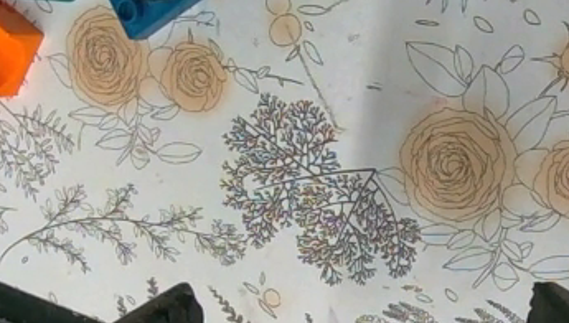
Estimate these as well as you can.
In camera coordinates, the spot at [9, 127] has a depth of 32.6 cm.
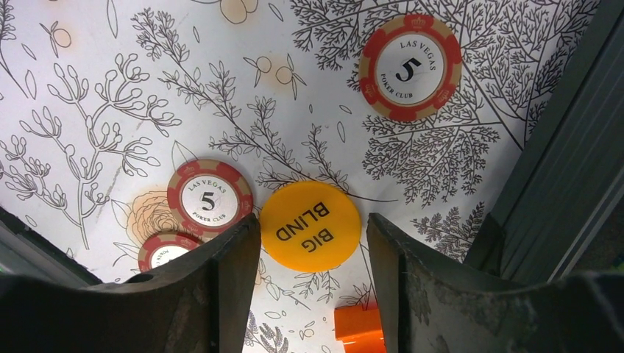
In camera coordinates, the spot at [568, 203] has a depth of 10.1 cm.
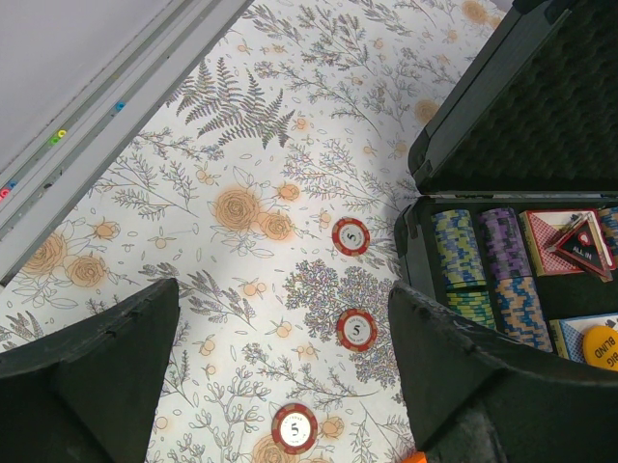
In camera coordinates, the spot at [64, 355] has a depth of 7.5 cm.
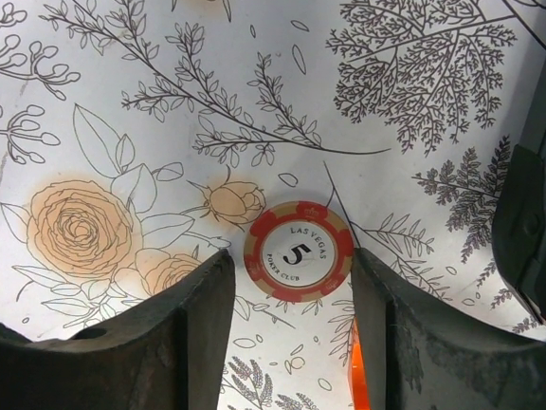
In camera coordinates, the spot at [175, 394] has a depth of 7.9 cm.
